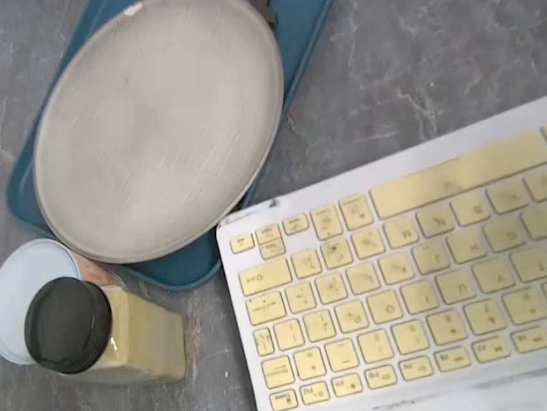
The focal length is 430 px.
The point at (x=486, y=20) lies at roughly 30.8cm from the camera.
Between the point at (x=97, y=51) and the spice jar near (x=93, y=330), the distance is 25.8cm.
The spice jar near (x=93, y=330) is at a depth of 17.7cm.
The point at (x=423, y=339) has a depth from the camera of 23.5cm.
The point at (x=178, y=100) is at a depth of 33.0cm.
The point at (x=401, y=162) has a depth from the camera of 27.8cm.
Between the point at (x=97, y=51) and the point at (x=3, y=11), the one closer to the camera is the point at (x=97, y=51).
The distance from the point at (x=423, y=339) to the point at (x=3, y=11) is 50.4cm.
